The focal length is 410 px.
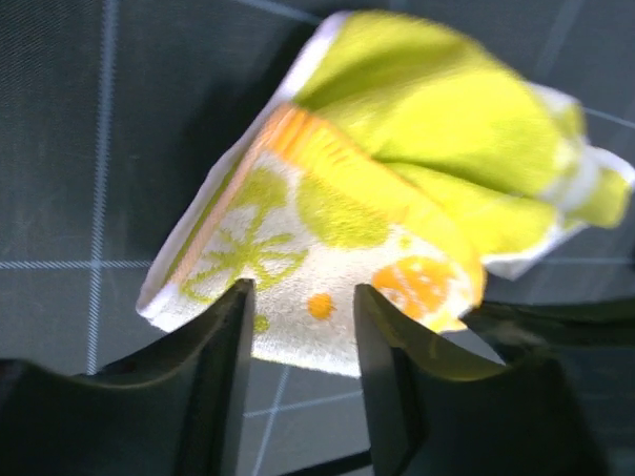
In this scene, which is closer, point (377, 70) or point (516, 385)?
point (516, 385)

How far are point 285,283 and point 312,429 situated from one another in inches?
6.79

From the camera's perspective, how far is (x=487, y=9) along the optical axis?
7.56 inches

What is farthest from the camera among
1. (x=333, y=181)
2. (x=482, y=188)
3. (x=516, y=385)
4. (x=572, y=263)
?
(x=572, y=263)

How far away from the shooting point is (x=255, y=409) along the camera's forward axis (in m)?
0.252

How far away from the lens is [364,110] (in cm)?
15.6

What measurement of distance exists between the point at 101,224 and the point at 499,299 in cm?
28.1

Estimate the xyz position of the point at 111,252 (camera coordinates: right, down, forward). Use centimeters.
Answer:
(-8.4, 0.6, 16.7)

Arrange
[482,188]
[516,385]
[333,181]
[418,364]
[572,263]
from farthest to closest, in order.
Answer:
1. [572,263]
2. [482,188]
3. [333,181]
4. [418,364]
5. [516,385]

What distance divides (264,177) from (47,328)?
0.113 m

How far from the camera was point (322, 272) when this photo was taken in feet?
0.551

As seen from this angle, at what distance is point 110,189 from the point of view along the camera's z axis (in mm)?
155

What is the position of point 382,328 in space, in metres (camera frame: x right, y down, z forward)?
(0.015, 0.021, 0.096)

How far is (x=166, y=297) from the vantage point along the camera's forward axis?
0.145 m

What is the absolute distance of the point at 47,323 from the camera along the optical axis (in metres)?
0.169

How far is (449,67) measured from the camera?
158 millimetres

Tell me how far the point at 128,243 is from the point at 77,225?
2.0 cm

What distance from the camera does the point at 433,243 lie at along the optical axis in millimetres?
182

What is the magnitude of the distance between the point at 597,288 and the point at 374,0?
1.170ft

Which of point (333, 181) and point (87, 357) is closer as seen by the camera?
point (333, 181)

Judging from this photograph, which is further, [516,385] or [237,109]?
[237,109]

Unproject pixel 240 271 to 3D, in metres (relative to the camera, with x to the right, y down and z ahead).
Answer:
(-0.029, 0.013, 0.154)

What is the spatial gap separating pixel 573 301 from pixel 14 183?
1.377 ft
